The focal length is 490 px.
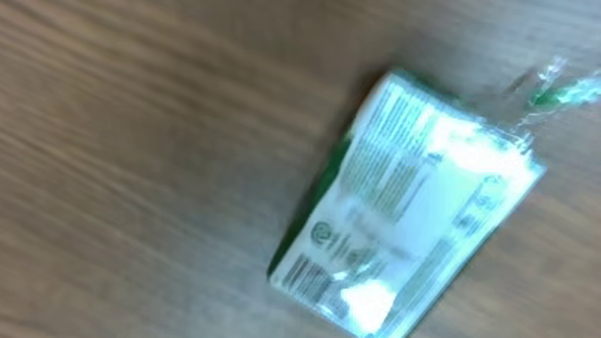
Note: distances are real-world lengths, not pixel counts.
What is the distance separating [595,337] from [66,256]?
0.223 meters

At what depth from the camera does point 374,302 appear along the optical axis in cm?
16.2

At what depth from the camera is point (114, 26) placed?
181 mm

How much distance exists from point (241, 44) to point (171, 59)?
0.027m

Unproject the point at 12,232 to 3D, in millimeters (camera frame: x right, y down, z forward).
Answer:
(-129, 29, 217)

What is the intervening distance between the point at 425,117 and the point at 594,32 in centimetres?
6.3

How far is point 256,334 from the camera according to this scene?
0.210 m

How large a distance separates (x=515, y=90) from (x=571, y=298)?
8.4 cm

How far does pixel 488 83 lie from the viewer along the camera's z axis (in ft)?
0.535

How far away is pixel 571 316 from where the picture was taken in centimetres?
18.2

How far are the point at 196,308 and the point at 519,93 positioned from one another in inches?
6.11

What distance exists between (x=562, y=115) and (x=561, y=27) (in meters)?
0.028

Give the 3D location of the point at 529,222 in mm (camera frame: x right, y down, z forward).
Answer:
(84, 19, 174)

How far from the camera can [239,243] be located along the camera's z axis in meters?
0.198

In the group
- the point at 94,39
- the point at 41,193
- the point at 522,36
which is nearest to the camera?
the point at 522,36

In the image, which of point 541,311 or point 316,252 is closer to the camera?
point 316,252

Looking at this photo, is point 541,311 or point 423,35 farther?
point 541,311

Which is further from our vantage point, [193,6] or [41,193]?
[41,193]

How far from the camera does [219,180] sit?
7.52 inches

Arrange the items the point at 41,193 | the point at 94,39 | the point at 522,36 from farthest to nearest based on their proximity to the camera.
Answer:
the point at 41,193 → the point at 94,39 → the point at 522,36

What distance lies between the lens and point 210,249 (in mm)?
201

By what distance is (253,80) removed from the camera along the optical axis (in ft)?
0.581

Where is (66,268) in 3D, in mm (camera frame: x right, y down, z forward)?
(-105, 45, 217)
